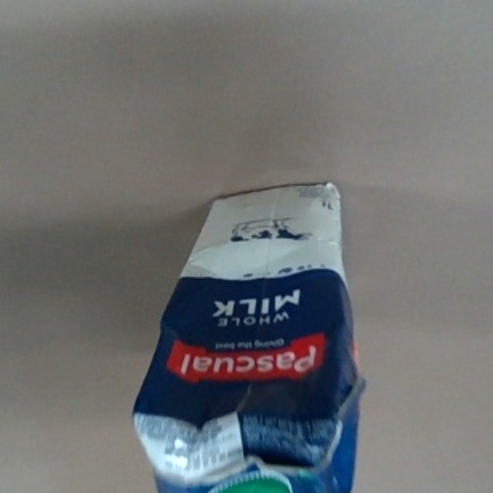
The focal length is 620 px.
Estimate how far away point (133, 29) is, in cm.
32.3
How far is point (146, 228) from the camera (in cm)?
37.7
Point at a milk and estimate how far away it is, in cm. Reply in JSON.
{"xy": [252, 381], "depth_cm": 20.7}
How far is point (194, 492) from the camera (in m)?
0.20
